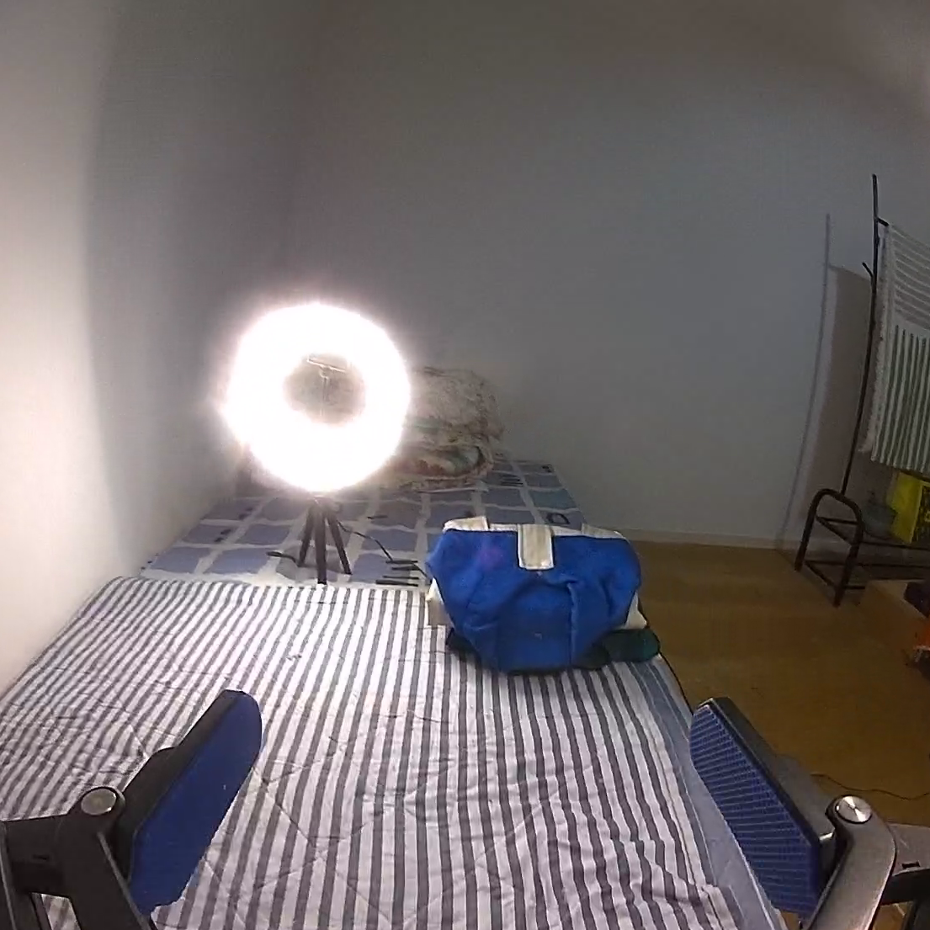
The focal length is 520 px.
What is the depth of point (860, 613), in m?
1.759
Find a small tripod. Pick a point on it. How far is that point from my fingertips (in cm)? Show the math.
Where the fingertips would meet: pixel (465, 685), depth ≈ 12.9 cm
Small tripod: pixel (321, 518), depth ≈ 96.1 cm
Forward = object depth - fingertip depth = 96.1 - 12.9 = 83.2 cm
Right of the fingertips ≈ -26.6 cm
Down from the fingertips ≈ -8.2 cm
Straight-line distance = √(forward² + right² + down²) = √(83.2² + (-26.6)² + (-8.2)²) = 87.7 cm
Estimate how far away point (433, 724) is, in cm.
62.1
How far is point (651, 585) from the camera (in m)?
1.917
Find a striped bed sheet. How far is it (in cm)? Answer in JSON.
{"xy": [456, 852], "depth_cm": 44.3}
